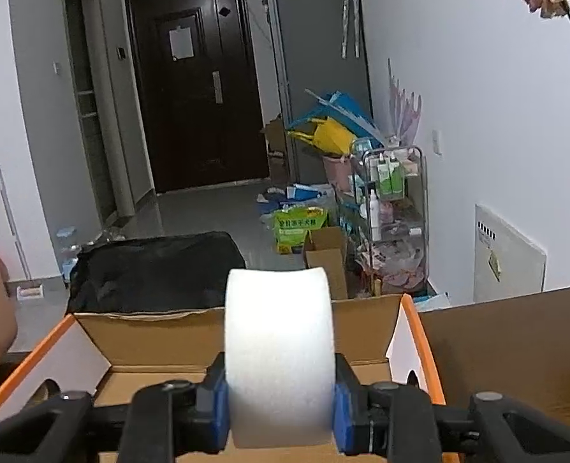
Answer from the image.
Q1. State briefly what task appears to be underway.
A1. Moving a white foam-like block, perhaps into or out of a box.

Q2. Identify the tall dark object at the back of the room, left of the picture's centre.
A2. It is a dark brown door with a sheet of paper stuck on it.

Q3. Where along the depth axis is point (x=164, y=152), counting from the camera? (Unit: meters) Leave out the unit.
A3. 4.65

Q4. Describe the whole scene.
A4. A black gripper holds a white, foam-like block in front of an open box with orange edges. Behind it is an indoor room with pale walls, a grey floor and a dark door at the back. A metal rack full of household items stands against the right wall, with bags and cardboard on the floor near it.

Q5. Please identify which of the box located at (x=166, y=335) and point (x=108, y=36) is nearest the camera.
A5. box located at (x=166, y=335)

